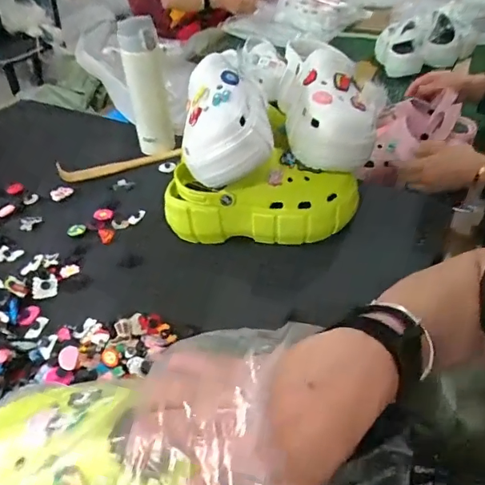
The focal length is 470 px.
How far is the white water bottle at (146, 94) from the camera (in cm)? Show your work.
Opposite edges: (133, 16), (160, 154)
True span ~ 24.5 cm
Apparent span = sqrt((160 - 133)**2 + (154 - 16)**2) = 141 px
Depth = focal length * true span / apparent span = 470 * 24.5 / 141 = 81.7 cm
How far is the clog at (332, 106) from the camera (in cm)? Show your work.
Opposite edges: (329, 44), (329, 171)
True span ~ 17.3 cm
Apparent span = 171 - 44 = 127 px
Depth = focal length * true span / apparent span = 470 * 17.3 / 127 = 64.0 cm
